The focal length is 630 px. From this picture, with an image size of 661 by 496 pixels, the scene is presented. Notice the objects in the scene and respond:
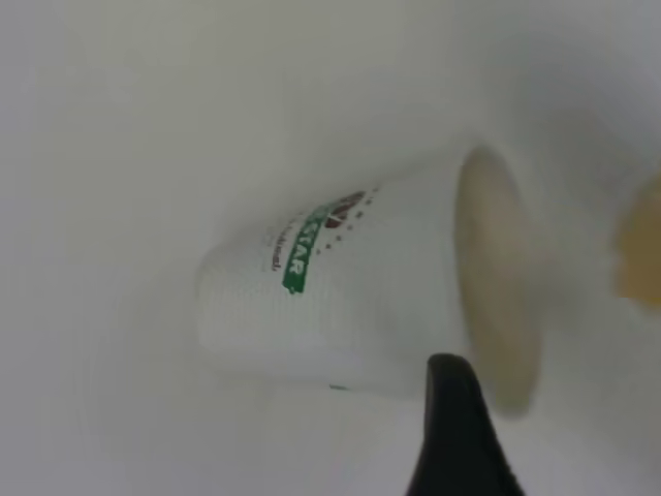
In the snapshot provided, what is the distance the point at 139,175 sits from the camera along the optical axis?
33.9 cm

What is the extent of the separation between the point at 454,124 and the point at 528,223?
0.054 m

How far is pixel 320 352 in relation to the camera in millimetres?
209

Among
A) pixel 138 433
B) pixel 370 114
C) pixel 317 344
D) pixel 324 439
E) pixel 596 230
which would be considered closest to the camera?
pixel 317 344

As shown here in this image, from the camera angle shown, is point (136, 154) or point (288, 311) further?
point (136, 154)

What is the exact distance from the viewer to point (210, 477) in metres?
0.349

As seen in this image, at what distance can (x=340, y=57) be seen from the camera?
29.1cm

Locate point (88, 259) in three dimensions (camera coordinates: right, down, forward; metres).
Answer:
(-0.140, 0.002, 0.359)

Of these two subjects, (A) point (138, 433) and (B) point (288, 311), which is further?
(A) point (138, 433)

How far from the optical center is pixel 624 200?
0.834 feet

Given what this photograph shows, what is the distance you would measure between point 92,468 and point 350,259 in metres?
0.267

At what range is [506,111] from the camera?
0.269 meters

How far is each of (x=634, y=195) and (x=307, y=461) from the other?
0.199 meters

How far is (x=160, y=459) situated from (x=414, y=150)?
0.734ft

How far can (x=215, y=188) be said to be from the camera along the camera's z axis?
0.323m

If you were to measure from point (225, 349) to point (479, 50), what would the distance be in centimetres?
16.3

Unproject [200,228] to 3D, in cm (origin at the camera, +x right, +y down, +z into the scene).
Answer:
(-7.1, -1.4, 33.0)

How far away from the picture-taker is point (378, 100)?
0.287 meters

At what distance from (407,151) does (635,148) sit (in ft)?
0.304

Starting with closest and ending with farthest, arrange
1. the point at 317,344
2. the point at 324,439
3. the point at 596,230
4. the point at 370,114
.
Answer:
the point at 317,344 → the point at 596,230 → the point at 370,114 → the point at 324,439

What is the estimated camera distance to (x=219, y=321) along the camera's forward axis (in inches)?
9.41

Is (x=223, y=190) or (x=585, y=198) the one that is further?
(x=223, y=190)

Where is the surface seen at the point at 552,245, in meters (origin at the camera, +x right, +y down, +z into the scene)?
(0.091, -0.004, 0.269)
